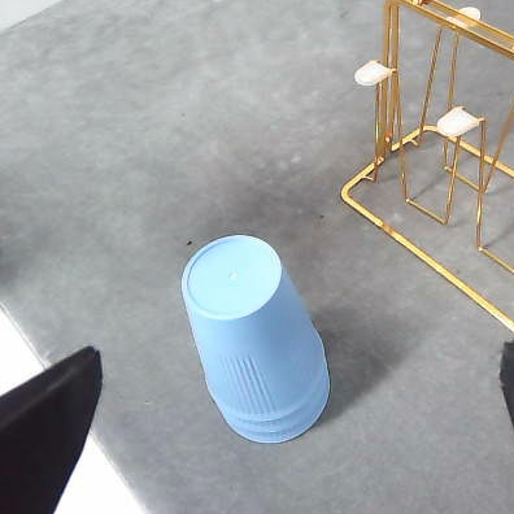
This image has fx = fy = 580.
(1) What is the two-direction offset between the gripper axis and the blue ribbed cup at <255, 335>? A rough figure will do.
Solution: It's 1 in left and 4 in down in the gripper's frame.
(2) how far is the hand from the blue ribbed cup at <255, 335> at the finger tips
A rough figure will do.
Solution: I estimate 8 in.
